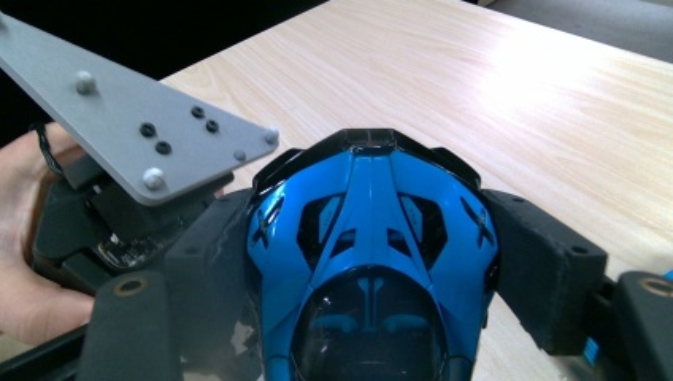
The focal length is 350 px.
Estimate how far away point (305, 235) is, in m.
0.07
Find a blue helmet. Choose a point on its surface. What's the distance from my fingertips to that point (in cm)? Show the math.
Where the fingertips would meet: at (363, 210), depth ~ 11.2 cm
Blue helmet: at (372, 242), depth ~ 7.3 cm
Ahead = object depth - fingertip depth = 7.3 - 11.2 = -3.9 cm
Right of the fingertips ~ -0.1 cm
Down from the fingertips ~ 0.4 cm
Distance = sqrt(ahead**2 + right**2 + down**2) = sqrt((-3.9)**2 + (-0.1)**2 + 0.4**2) = 3.9 cm
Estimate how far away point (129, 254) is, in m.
0.13
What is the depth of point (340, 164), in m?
0.08
